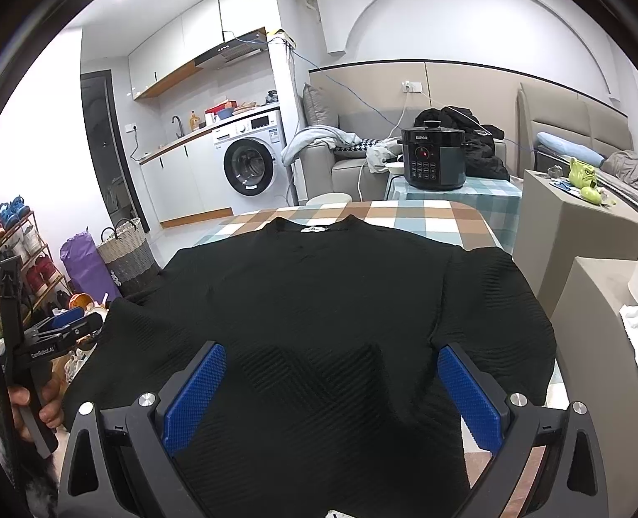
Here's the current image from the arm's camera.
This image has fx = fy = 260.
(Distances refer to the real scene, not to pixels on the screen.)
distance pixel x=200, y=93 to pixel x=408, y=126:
2.484 metres.
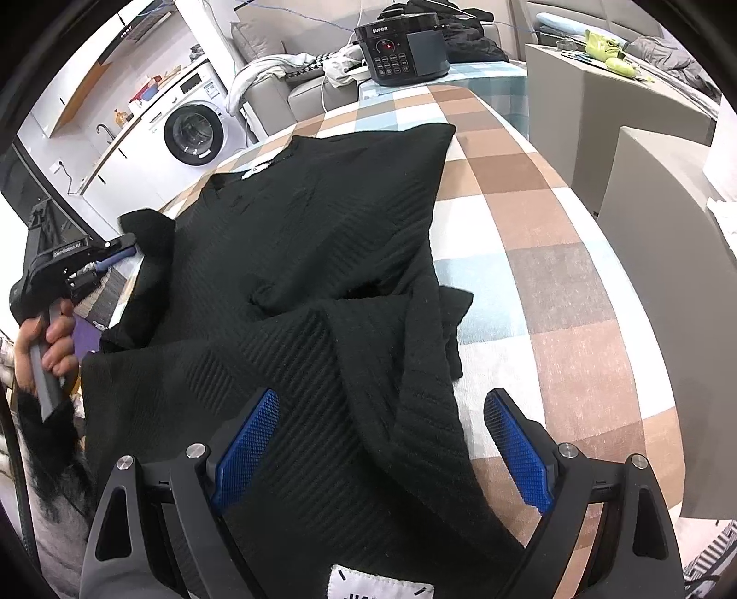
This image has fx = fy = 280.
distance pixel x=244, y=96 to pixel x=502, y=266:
1.722 metres.
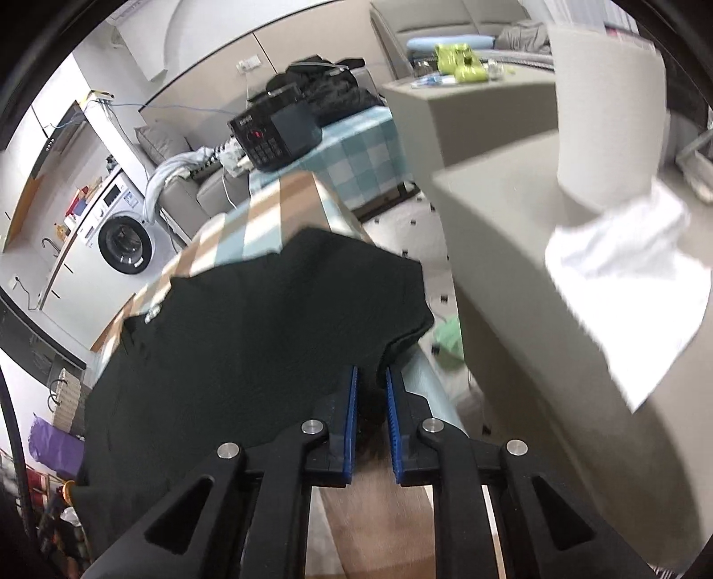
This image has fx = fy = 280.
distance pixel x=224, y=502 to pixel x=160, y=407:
0.265 metres.
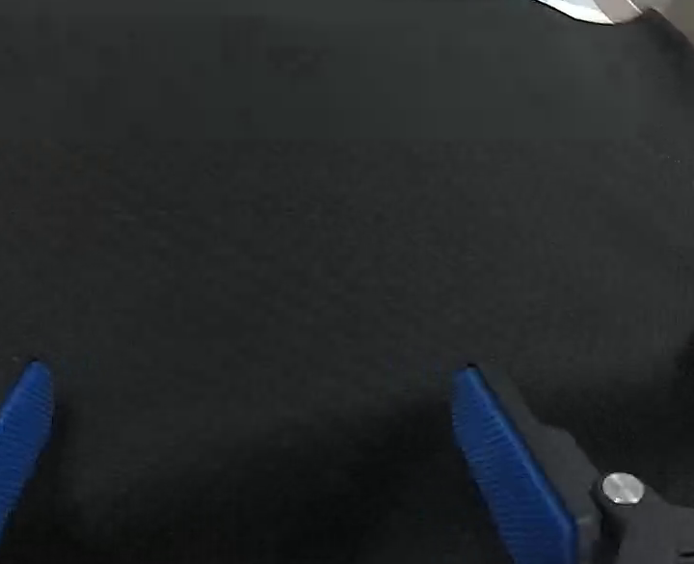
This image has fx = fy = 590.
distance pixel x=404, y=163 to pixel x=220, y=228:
0.082 metres.
